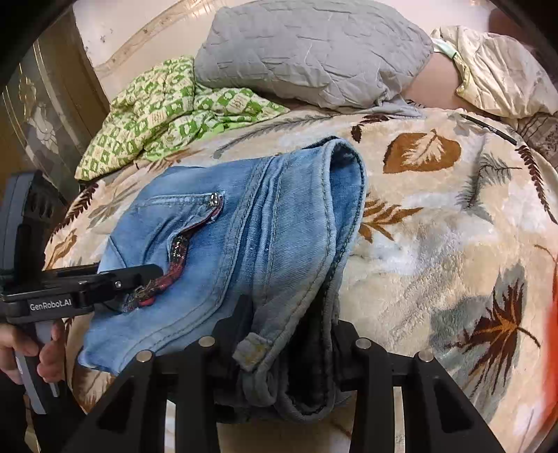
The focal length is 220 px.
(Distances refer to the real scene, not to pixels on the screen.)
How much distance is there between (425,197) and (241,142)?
30.8cm

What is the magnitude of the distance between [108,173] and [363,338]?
0.689 meters

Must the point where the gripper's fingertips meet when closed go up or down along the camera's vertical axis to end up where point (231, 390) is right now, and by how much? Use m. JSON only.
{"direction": "down", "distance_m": 0.021}

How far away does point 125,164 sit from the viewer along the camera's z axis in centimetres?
43.3

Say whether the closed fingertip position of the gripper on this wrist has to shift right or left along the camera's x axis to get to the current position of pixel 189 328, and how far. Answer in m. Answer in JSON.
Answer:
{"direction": "left", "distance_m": 0.051}

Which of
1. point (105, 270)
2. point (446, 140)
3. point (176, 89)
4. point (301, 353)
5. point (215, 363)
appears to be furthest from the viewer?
point (176, 89)

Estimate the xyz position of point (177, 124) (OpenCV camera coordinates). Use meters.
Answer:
(-0.238, -0.275, 0.388)

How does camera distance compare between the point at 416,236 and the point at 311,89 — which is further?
the point at 311,89

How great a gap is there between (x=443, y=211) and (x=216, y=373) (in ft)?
0.673

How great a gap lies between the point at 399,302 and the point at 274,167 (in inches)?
4.87

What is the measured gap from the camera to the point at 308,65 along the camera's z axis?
0.958 ft

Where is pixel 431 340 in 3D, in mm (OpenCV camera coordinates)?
(92, 59, 99)

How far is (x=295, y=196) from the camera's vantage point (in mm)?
114

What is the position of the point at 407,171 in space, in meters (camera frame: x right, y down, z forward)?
(0.149, -0.088, 0.215)

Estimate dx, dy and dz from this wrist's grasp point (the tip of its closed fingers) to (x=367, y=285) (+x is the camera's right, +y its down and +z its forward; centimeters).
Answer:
(6.0, -0.8, 1.5)

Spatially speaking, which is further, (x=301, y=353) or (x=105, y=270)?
(x=105, y=270)

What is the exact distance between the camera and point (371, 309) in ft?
0.434

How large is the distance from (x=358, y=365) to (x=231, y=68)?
0.552m

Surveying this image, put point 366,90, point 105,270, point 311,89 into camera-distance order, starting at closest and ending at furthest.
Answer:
point 105,270, point 366,90, point 311,89

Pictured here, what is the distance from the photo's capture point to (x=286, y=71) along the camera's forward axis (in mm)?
316

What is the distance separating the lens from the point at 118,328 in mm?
98

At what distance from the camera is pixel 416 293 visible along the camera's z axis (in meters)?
0.126

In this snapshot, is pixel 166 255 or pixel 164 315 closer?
pixel 164 315

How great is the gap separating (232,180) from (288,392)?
0.451 ft

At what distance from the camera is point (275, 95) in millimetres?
393

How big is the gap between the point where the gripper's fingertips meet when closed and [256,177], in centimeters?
8.4

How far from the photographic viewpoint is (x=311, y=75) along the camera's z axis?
0.992 ft
